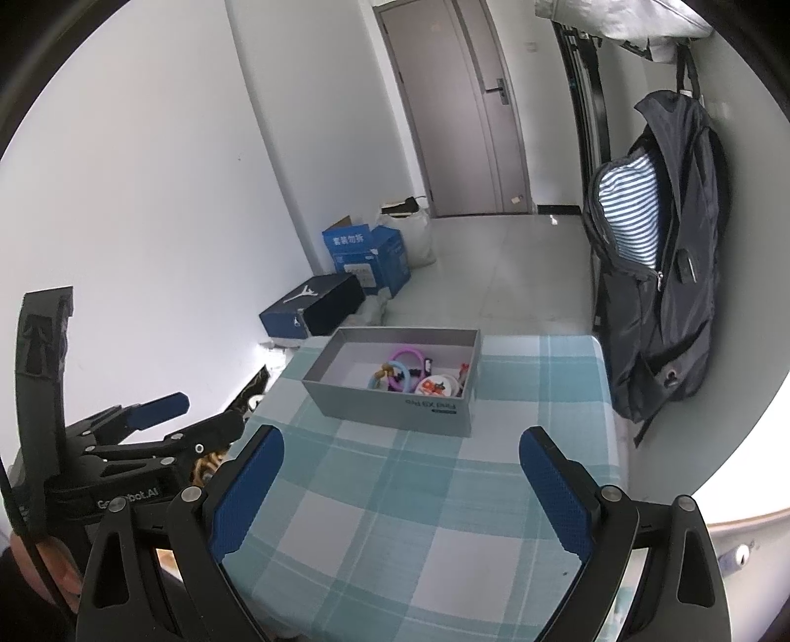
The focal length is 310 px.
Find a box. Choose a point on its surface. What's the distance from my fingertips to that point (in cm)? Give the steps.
Where the fingertips would meet: pixel (405, 426), depth ≈ 12.9 cm
Box: pixel (379, 406), depth ≈ 29.8 cm
Forward = object depth - fingertip depth = 29.8 - 12.9 = 16.9 cm
Right of the fingertips ≈ -2.4 cm
Down from the fingertips ≈ 2.7 cm
Total distance = √(forward² + right² + down²) = √(16.9² + (-2.4)² + 2.7²) = 17.3 cm
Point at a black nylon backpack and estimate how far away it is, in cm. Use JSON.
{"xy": [629, 228], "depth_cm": 24.8}
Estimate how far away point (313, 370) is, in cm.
33.7
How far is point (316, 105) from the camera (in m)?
1.180
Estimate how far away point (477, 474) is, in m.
0.254
